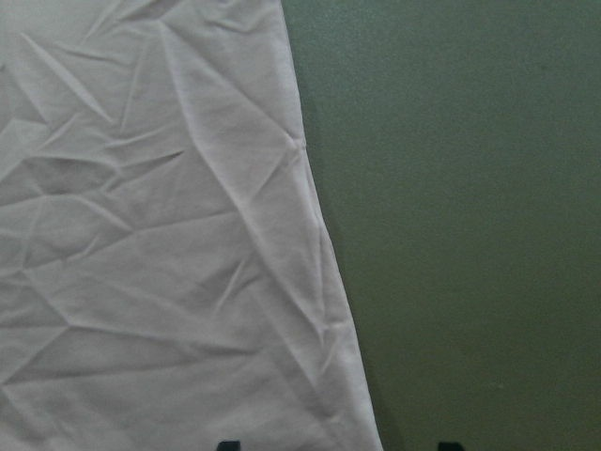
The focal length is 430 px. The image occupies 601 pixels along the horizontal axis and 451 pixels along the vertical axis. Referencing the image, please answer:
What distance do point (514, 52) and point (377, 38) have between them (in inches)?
2.22

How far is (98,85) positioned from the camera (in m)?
0.175

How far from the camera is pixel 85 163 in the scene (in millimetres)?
171

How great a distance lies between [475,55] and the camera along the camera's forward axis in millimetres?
177

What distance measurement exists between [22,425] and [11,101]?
0.408 ft

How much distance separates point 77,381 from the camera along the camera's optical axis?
0.526 ft

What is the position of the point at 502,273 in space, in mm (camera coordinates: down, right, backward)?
(19, 77, -166)

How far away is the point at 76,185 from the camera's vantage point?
0.556ft

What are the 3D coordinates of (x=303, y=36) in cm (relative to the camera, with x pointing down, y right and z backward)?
(-7.7, 0.1, -17.8)

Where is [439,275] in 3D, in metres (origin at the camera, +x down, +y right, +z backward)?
(0.020, 0.052, -0.166)

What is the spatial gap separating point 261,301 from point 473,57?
5.11 inches

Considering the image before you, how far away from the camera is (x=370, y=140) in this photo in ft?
0.566

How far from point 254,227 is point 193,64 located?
0.071 meters

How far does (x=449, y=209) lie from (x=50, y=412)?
0.550 feet

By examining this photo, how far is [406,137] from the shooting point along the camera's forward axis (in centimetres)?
17.3

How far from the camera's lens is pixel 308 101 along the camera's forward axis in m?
0.174

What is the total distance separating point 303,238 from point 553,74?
0.399 feet

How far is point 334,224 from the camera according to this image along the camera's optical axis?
168mm
